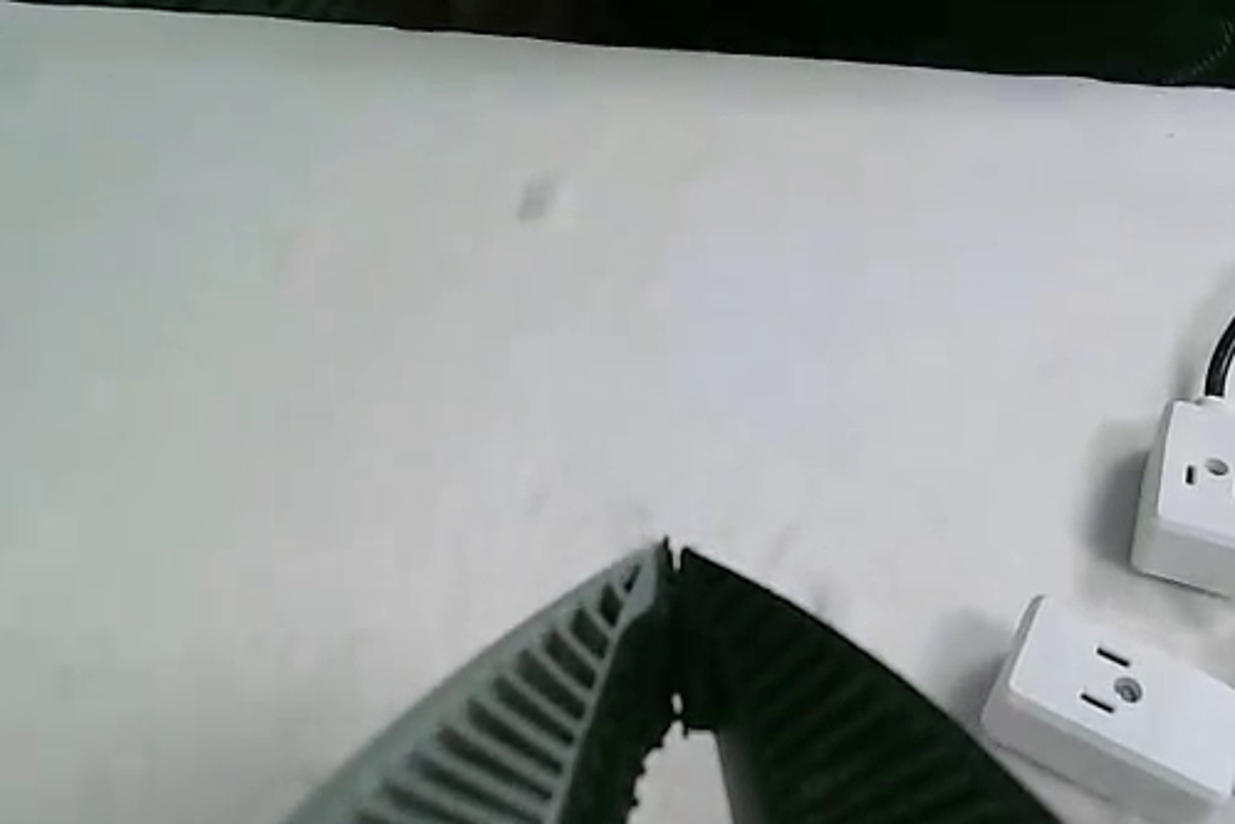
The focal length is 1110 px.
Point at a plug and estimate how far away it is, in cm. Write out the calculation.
Position in the image: (1114, 716)
Edges: (1099, 795), (1167, 657)
Size in pixels = √((1167 − 1099)² + (795 − 657)²) = 154 px
Actual size ≈ 3.2 cm
Depth = focal length × actual size ÷ size in pixels = 1110 × 3.2 ÷ 154 = 23.1 cm
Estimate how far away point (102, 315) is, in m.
0.348
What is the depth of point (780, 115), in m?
0.437
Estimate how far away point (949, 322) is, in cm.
34.8
